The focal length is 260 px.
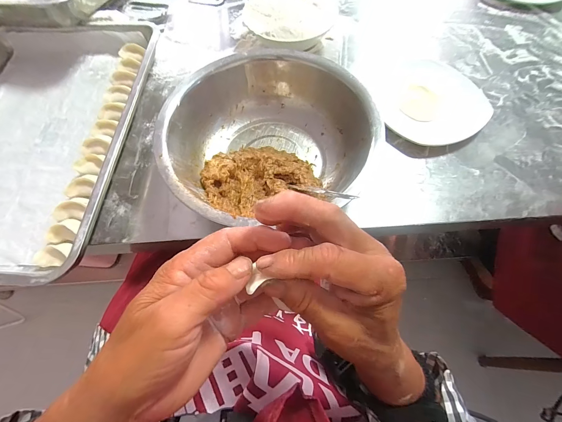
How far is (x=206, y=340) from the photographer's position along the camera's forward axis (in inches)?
6.51

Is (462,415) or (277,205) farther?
(462,415)

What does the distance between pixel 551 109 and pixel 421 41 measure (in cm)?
25.3

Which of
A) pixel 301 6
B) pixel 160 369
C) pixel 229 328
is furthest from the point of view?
pixel 301 6

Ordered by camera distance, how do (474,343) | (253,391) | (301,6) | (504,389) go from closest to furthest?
(253,391) → (301,6) → (504,389) → (474,343)

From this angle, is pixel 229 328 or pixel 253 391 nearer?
pixel 229 328

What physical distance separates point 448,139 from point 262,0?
1.358ft

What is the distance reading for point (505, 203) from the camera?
376mm

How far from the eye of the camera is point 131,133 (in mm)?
444

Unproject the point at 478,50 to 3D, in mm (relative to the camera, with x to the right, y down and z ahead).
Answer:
(375, -305, 504)

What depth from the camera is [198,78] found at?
1.230ft

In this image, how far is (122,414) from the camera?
0.425 ft

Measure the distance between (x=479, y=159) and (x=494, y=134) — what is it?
5.7 cm

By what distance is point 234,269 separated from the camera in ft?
0.511

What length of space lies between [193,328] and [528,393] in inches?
36.45

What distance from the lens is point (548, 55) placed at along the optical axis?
19.40 inches

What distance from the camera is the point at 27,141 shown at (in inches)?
17.25

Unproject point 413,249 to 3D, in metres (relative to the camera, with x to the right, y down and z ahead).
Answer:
(0.397, 0.115, 0.794)

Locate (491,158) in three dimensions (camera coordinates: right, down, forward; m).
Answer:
(0.320, -0.080, 0.404)

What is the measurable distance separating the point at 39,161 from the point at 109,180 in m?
0.131

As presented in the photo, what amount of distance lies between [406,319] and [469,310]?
227 millimetres

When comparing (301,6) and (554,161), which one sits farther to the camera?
(301,6)

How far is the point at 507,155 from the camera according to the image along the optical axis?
1.332 feet
